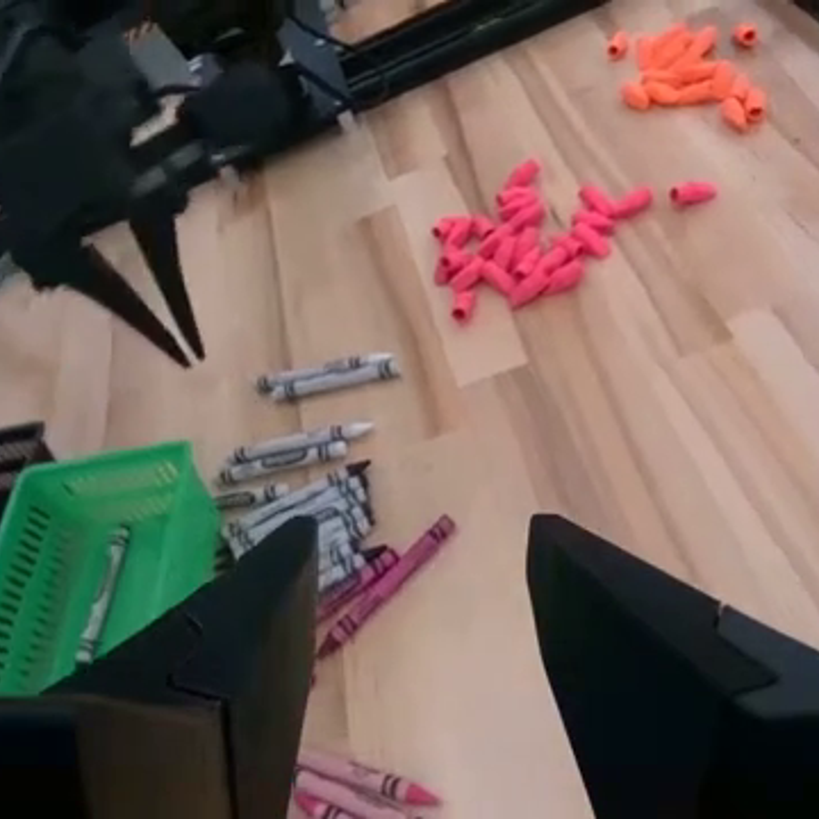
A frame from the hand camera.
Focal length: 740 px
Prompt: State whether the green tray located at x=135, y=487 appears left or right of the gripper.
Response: Horizontally, the green tray located at x=135, y=487 is offset from the gripper to the left.

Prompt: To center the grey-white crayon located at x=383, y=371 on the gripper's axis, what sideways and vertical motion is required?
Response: The alignment correction needed for the grey-white crayon located at x=383, y=371 in the gripper's frame is 0.3 centimetres right and 7.2 centimetres down.

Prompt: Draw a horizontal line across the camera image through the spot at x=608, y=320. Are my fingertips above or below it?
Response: In the camera image, the fingertips are below the spot at x=608, y=320.

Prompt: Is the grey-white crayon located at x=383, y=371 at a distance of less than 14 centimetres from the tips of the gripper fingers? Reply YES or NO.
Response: NO

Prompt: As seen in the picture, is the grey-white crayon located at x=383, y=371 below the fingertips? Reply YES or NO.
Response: NO.

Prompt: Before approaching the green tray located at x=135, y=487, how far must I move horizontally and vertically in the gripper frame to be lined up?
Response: The sideways and vertical offset from the gripper's axis to the green tray located at x=135, y=487 is 13.5 centimetres left and 12.6 centimetres down.

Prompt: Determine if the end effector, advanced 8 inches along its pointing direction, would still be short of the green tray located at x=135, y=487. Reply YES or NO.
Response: YES

